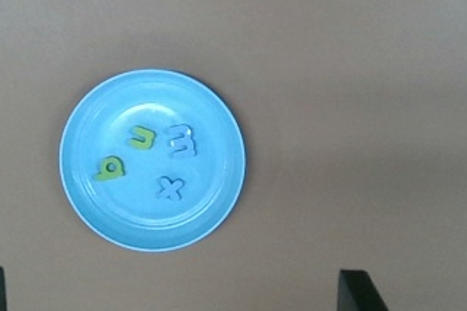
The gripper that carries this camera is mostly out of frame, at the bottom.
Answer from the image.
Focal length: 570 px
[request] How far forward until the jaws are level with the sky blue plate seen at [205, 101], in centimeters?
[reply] approximately 44.8 centimeters
